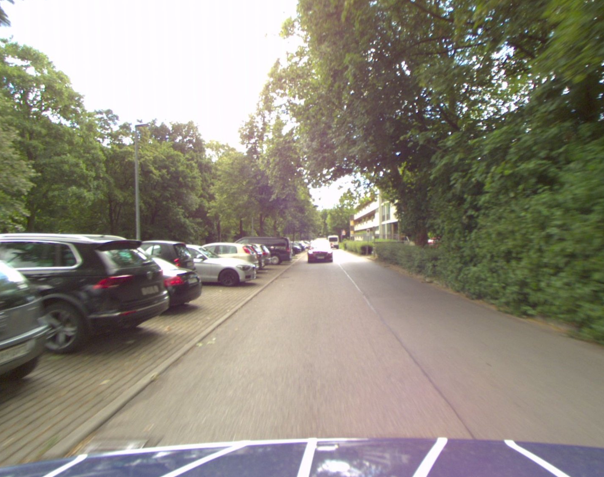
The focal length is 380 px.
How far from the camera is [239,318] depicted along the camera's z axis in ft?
28.3

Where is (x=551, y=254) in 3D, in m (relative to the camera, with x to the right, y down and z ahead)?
(3.70, 0.24, 5.58)

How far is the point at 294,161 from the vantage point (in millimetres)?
21596

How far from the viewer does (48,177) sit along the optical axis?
24510 mm

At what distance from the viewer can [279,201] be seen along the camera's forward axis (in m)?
28.9

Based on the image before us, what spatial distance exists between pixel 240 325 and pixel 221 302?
297 centimetres

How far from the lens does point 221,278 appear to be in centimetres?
1316

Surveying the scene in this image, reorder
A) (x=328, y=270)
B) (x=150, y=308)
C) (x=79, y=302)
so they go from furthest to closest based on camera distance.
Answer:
(x=328, y=270)
(x=150, y=308)
(x=79, y=302)

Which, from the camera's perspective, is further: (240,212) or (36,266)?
(240,212)

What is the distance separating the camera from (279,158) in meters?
20.0

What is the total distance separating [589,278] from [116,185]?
32.1 meters

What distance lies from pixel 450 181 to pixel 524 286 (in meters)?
3.58

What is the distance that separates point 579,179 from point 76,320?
7210 mm

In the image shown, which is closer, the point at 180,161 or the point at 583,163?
the point at 583,163

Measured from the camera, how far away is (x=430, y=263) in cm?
1287

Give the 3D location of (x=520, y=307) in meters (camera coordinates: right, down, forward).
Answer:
(3.86, 1.21, 6.62)

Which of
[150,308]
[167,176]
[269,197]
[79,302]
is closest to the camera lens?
[79,302]

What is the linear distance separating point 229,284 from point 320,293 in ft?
10.7

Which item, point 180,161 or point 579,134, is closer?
point 579,134

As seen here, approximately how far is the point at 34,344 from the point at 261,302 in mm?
6792

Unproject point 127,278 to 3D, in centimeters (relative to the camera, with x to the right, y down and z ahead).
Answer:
(-254, 60, 567)

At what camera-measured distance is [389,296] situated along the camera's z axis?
34.6 ft

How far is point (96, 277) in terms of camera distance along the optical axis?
209 inches
